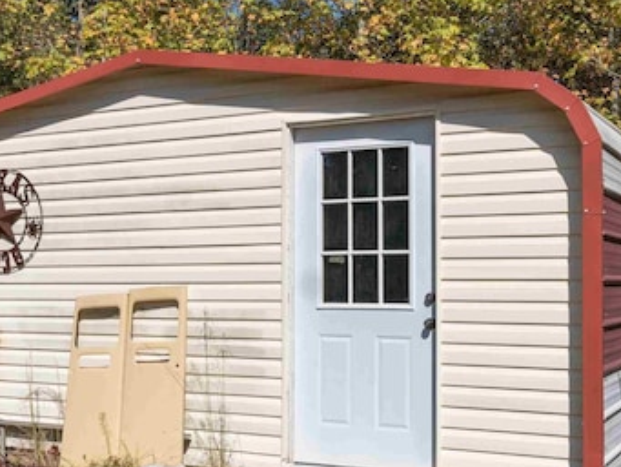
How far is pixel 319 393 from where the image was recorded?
5796 millimetres

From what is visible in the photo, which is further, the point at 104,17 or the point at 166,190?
the point at 104,17

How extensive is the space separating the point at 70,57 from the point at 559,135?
9761 mm

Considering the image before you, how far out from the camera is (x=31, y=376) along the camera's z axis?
22.1 ft

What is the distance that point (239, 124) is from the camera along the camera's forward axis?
6.11 meters

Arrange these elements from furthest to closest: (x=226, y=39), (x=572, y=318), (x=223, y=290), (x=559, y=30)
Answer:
(x=226, y=39) > (x=559, y=30) > (x=223, y=290) > (x=572, y=318)

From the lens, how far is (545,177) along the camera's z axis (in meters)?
5.23

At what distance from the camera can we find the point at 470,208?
17.8 feet

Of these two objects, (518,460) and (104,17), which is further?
(104,17)

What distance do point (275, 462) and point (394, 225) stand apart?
1.62 meters

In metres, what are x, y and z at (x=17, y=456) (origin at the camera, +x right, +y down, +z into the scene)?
(-2.14, 1.63, 6.63)

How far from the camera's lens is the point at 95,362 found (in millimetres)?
6371

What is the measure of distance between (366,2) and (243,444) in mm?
9067

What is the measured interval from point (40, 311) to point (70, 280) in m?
0.35

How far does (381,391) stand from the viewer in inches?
222

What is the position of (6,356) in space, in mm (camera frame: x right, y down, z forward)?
(-2284, 919, 6869)

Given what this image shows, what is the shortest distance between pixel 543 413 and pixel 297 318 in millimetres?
1579

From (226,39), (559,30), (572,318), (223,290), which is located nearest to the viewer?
(572,318)

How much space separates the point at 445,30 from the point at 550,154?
7550 mm

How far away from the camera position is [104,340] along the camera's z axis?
255 inches

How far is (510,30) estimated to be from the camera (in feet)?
44.6

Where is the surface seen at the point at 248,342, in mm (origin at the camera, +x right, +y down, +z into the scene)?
(-392, 688, 5966)

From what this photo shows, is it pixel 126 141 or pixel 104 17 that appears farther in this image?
pixel 104 17
